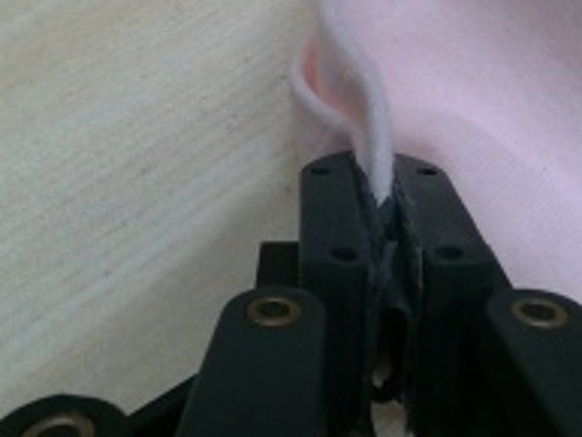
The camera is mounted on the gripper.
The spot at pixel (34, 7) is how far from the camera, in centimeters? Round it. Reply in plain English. Seen from the camera, the spot at pixel (34, 7) lies at a depth of 13 cm.
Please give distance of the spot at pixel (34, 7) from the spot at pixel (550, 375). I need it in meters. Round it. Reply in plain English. The direct distance between the spot at pixel (34, 7) and the spot at pixel (550, 375) works out to 0.12 m.
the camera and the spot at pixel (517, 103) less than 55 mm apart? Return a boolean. False
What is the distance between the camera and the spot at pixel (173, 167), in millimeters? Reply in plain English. The spot at pixel (173, 167) is at a depth of 119 mm.
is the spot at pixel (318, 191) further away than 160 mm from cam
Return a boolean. False
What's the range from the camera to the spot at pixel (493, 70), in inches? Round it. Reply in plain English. The depth of the spot at pixel (493, 70) is 5 in.
